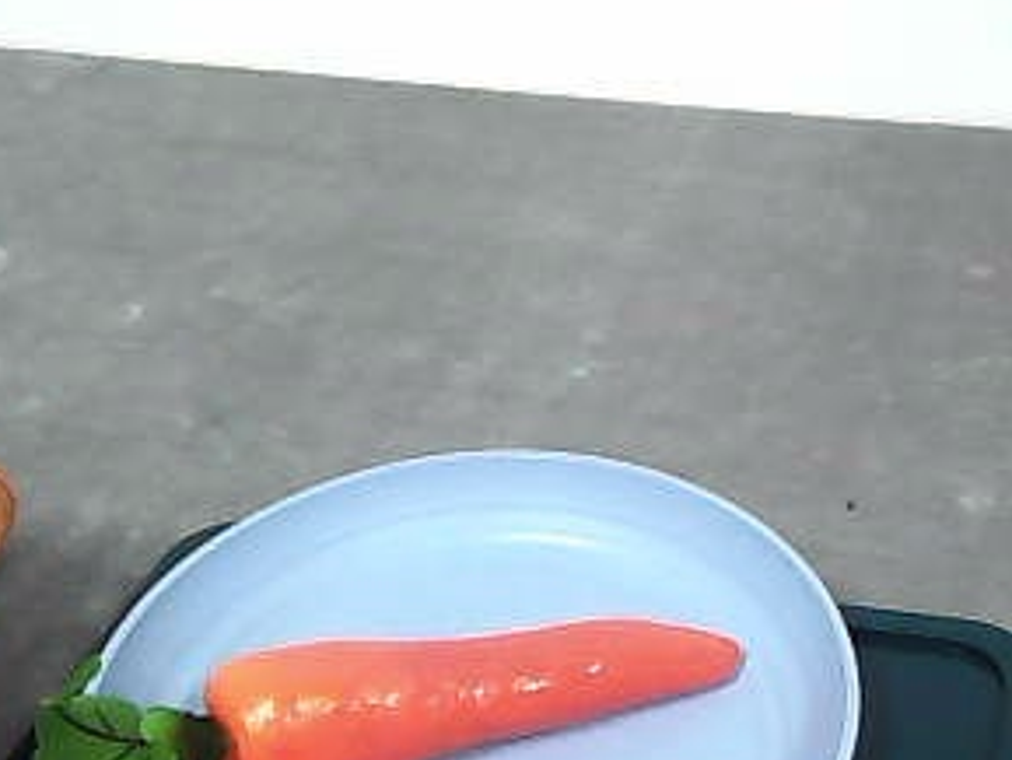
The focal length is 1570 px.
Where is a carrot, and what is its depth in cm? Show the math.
Location: (323, 719)
Edge pixels: (224, 739), (737, 641)
Size in pixels = sqrt((737 - 224)**2 + (739 - 641)**2) = 522 px
Actual size ~ 13.7 cm
Distance = focal length * actual size / size in pixels = 1570 * 13.7 / 522 = 41.2 cm
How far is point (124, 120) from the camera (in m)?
0.75
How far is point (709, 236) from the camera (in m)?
0.65
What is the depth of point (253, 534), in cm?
45.5
